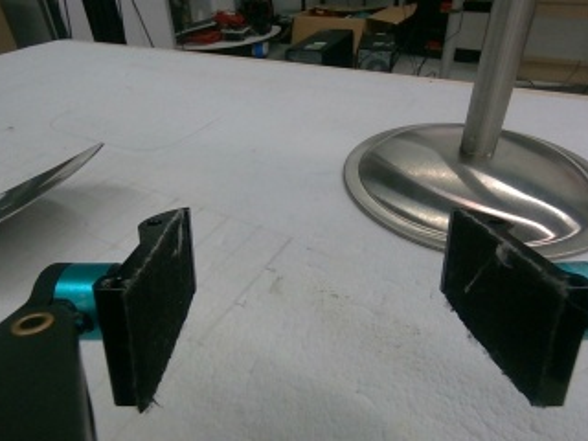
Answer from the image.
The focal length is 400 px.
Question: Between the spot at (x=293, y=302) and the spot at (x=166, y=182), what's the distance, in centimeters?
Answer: My estimate is 13 cm.

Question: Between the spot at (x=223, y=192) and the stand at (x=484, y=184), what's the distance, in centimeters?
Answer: My estimate is 15 cm.

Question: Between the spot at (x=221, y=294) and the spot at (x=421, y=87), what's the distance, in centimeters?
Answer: My estimate is 29 cm.

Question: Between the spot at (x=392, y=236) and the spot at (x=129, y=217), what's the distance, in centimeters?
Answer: My estimate is 14 cm.

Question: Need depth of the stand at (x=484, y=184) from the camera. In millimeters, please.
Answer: Estimated at 218 mm.

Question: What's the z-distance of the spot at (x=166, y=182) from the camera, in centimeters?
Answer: Close to 25 cm.

